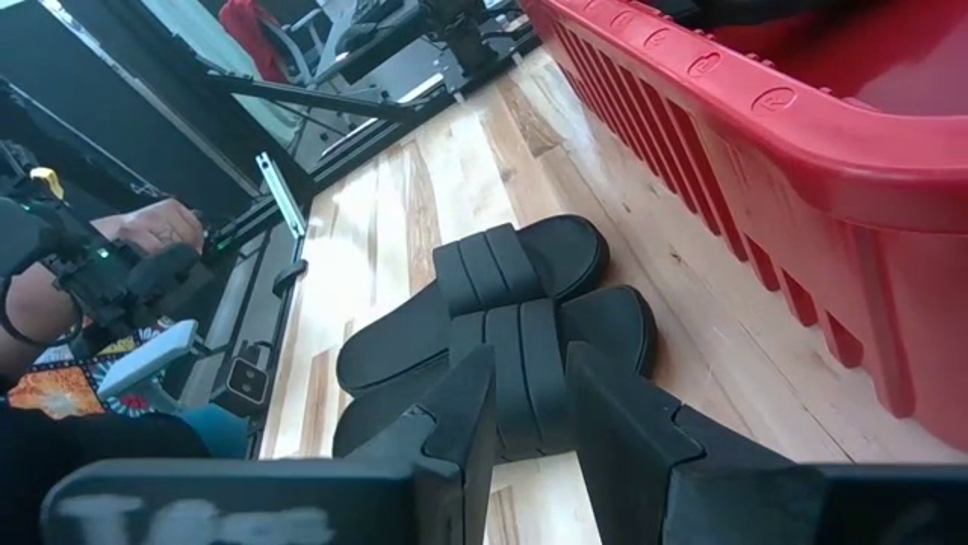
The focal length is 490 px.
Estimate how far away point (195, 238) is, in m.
0.476
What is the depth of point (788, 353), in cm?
28.3
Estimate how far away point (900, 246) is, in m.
0.133
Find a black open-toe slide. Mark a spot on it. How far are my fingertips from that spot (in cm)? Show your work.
Where the fingertips would meet: at (532, 358), depth ~ 10.9 cm
Black open-toe slide: at (502, 267), depth ~ 38.2 cm
Forward = object depth - fingertip depth = 38.2 - 10.9 = 27.3 cm
Right of the fingertips ~ 0.3 cm
Down from the fingertips ~ -2.4 cm
Straight-line distance = sqrt(forward**2 + right**2 + down**2) = sqrt(27.3**2 + 0.3**2 + (-2.4)**2) = 27.4 cm
